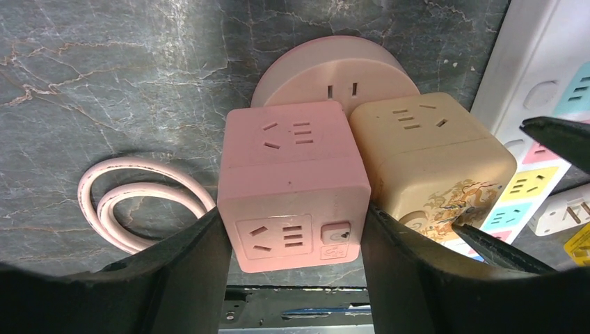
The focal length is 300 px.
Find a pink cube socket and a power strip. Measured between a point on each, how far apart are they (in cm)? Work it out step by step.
Pink cube socket: at (293, 194), depth: about 11.0 cm
Power strip: at (535, 83), depth: about 16.2 cm
Difference across the image: about 14.2 cm
Depth difference = 16.2 - 11.0 = 5.2 cm
Total distance = sqrt(difference across the image^2 + depth difference^2) = sqrt(14.2^2 + 5.2^2) = 15.1 cm
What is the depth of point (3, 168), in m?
0.190
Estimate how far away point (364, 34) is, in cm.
16.2
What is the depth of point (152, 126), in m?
0.184
